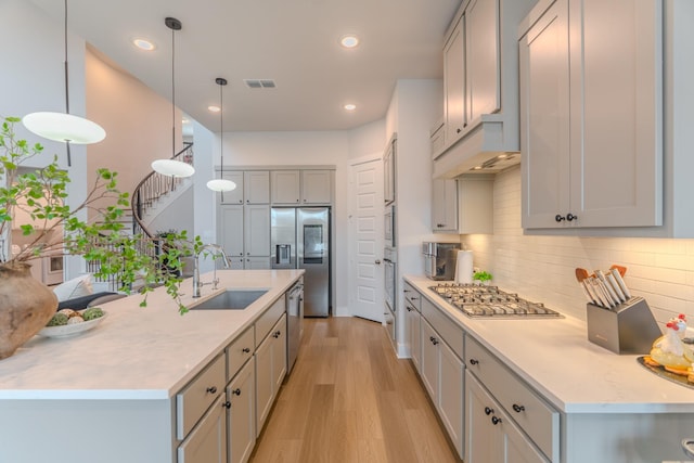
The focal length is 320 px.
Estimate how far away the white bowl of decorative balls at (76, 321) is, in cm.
146.8
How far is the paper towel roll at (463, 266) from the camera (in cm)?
279.5
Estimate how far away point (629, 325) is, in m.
1.217
